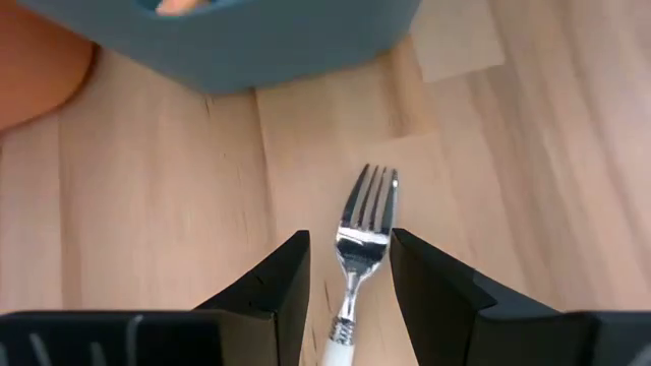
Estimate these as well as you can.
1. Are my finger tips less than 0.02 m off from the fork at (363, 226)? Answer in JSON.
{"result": false}
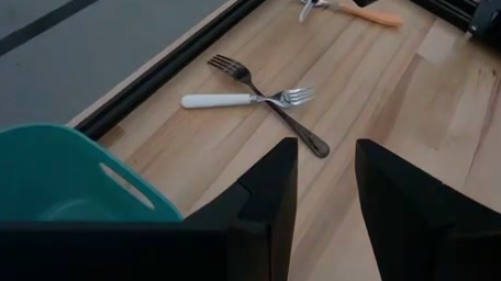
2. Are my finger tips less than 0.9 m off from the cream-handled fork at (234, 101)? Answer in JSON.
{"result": true}
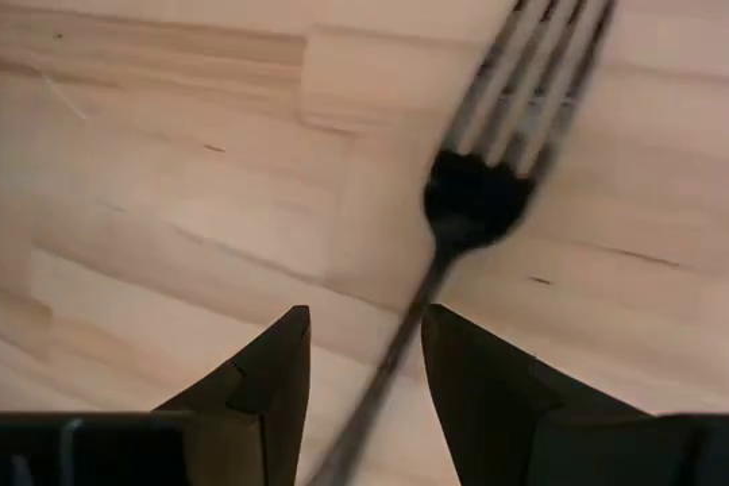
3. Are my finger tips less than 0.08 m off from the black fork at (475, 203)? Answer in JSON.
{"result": true}
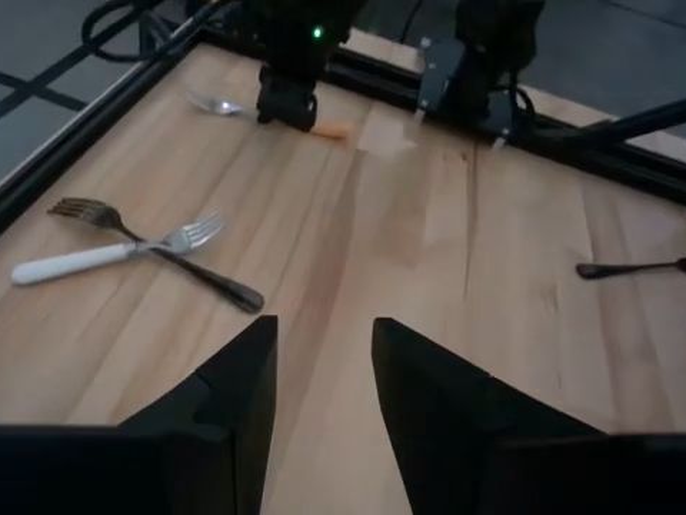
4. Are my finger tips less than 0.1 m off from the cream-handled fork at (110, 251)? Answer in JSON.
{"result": false}
